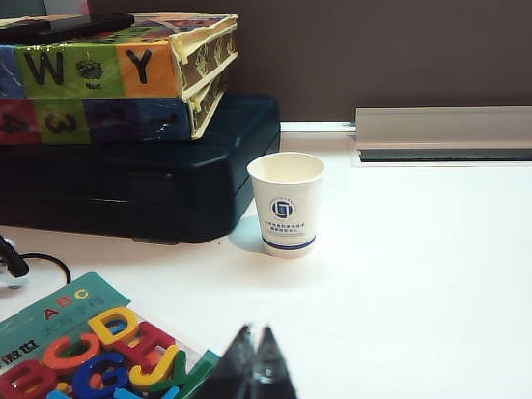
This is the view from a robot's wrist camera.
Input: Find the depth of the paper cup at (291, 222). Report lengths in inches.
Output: 15.8
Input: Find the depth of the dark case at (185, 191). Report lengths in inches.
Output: 16.7
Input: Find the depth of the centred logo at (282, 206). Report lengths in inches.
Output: 15.5
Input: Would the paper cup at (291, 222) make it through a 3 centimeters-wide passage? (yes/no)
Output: No.
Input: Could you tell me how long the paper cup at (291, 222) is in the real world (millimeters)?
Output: 103
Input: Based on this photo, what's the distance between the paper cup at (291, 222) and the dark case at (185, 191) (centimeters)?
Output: 10.8
